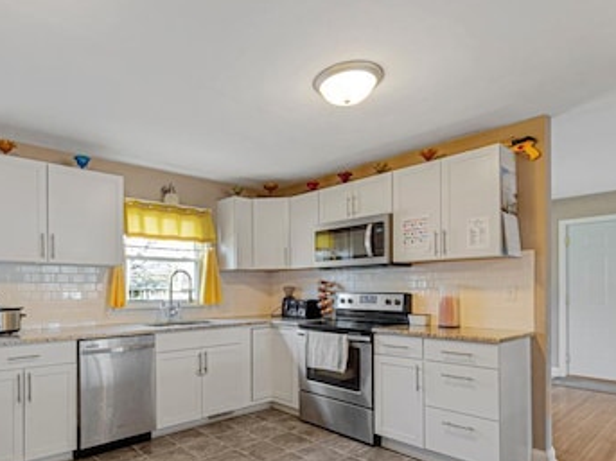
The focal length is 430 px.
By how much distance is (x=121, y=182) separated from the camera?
3433 millimetres

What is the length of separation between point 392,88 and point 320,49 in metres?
0.66

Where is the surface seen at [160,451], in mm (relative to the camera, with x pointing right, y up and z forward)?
(-1101, -1657, 2892)

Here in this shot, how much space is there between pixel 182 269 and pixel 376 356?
2.05m

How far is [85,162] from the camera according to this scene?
324cm

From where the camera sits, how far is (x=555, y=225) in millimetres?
6312

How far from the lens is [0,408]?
2286 millimetres

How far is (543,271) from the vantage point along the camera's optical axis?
335 cm

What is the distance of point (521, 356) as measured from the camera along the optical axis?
3.14 m

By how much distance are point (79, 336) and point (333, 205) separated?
100.0 inches

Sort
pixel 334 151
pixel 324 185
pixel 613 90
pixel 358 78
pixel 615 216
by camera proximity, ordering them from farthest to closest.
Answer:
pixel 615 216 → pixel 324 185 → pixel 334 151 → pixel 613 90 → pixel 358 78

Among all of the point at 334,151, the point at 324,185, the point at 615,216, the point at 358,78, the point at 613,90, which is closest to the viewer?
the point at 358,78

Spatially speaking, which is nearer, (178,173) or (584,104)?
(584,104)

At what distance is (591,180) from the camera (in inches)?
214

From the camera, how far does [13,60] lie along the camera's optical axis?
2086 millimetres

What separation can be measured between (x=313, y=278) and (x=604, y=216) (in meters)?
3.65

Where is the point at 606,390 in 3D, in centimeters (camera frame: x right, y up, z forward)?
(320, -183, 536)

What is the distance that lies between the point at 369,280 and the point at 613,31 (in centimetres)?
244

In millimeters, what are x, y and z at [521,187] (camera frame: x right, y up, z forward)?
(1446, 263, 3505)

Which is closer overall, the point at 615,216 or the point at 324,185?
the point at 324,185

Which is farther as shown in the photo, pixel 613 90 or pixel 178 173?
pixel 178 173

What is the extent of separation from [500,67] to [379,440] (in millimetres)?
2583

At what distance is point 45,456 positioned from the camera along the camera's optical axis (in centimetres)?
245
